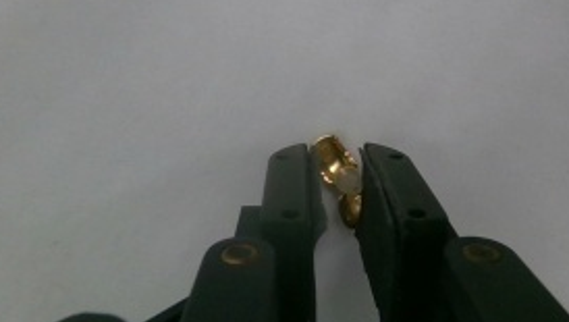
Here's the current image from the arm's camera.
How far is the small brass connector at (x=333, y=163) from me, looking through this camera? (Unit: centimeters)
10.7 centimeters
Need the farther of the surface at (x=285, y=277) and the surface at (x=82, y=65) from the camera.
The surface at (x=82, y=65)
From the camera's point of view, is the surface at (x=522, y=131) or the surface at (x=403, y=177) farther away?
The surface at (x=522, y=131)
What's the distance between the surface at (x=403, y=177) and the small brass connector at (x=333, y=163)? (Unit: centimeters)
2.6 centimeters
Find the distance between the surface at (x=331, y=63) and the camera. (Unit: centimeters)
11.5 centimeters
